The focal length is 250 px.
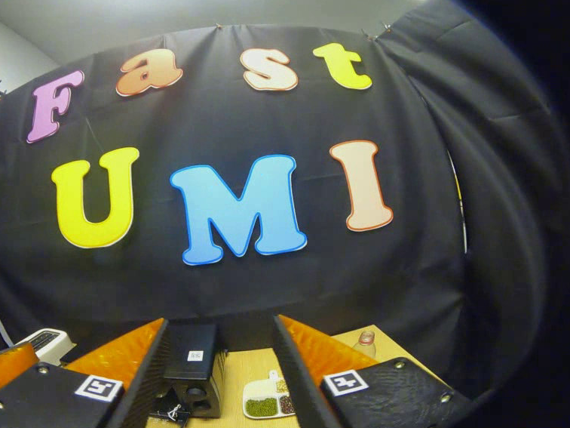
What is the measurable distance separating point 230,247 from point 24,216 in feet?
2.415

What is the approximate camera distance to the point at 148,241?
23.49 inches

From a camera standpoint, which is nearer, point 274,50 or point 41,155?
point 41,155

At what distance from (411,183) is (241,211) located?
0.648m

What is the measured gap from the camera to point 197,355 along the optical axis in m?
0.387

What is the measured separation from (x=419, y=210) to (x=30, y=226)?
1393 mm

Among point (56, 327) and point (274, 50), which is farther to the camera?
point (274, 50)

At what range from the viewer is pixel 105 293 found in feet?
1.763

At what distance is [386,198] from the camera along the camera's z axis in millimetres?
793

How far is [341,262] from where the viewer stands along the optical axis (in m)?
0.732

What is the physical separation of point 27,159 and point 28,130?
0.151 meters

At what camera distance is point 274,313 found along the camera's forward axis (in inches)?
26.47

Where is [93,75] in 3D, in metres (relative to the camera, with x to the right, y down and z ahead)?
(-0.671, -0.637, 0.560)

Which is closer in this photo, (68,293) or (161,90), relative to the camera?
(68,293)

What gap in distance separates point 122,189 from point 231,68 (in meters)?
0.629

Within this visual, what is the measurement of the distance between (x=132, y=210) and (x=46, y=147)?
463 mm

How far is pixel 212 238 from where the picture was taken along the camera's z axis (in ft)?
2.132

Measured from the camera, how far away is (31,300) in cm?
42.4

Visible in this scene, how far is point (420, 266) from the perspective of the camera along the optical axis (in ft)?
2.639

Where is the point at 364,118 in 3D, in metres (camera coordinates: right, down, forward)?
(0.327, -0.401, 0.825)

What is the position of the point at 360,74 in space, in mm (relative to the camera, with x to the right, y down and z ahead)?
(396, -690, 881)
